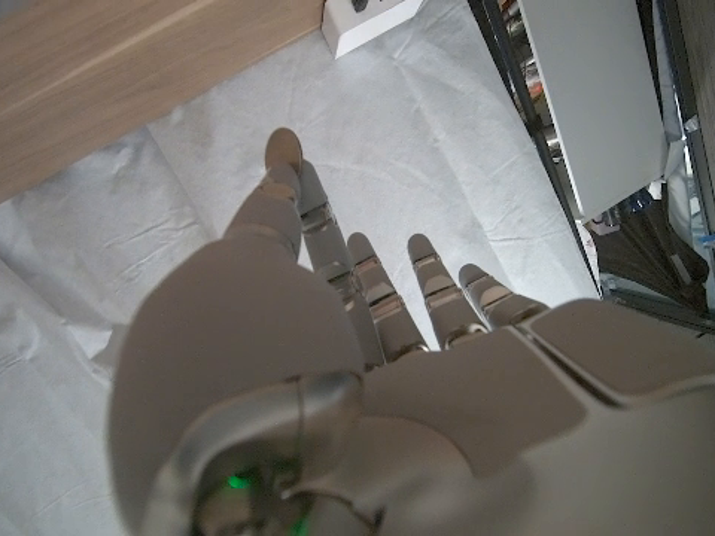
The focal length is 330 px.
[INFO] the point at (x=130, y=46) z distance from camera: 33.6 cm
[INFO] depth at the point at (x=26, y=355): 50.8 cm
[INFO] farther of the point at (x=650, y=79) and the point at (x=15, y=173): The point at (x=650, y=79)
